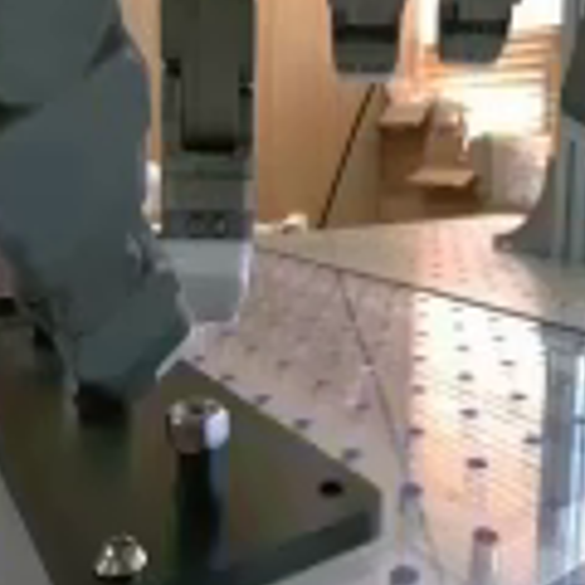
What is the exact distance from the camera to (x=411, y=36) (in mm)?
3481

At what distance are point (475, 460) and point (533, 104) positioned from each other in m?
3.050

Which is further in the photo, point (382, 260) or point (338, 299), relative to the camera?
point (382, 260)

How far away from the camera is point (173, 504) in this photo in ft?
0.477

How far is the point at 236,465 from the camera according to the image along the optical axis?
0.162 m

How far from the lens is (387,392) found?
23.1cm

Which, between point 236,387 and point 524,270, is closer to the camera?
point 236,387

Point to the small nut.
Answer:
(197, 421)

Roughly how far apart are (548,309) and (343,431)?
0.191 m

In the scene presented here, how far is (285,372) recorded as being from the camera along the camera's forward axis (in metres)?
0.250

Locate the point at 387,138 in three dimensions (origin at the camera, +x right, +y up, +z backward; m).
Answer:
(0.492, 0.596, -3.430)

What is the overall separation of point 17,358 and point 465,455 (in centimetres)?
15.7

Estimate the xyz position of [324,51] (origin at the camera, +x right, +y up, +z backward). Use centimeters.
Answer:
(15.8, 89.4, -328.5)

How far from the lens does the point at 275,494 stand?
5.87 inches

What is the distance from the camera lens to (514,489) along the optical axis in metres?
0.164

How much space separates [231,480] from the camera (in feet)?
0.508

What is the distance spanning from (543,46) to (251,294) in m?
2.915

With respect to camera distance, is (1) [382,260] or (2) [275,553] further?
(1) [382,260]
